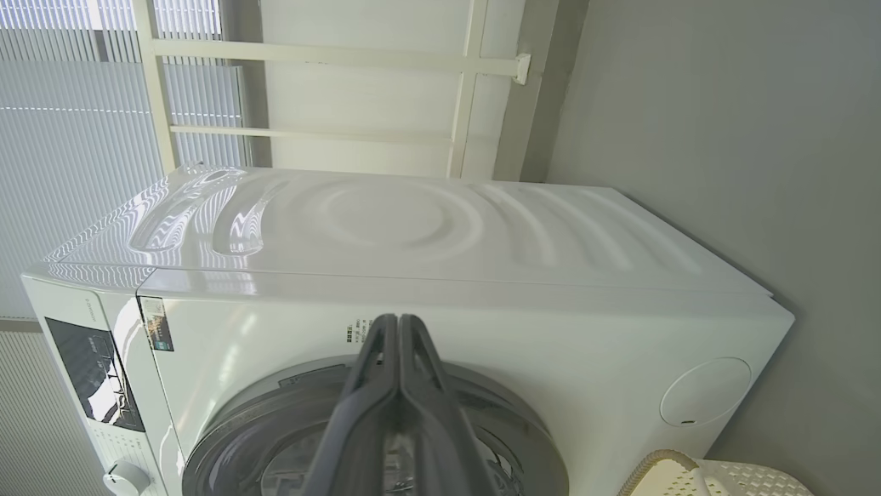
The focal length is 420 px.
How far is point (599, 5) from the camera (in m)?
0.803
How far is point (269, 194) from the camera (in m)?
0.584
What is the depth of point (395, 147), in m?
1.128
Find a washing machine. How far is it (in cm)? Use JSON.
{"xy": [210, 299], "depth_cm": 37.5}
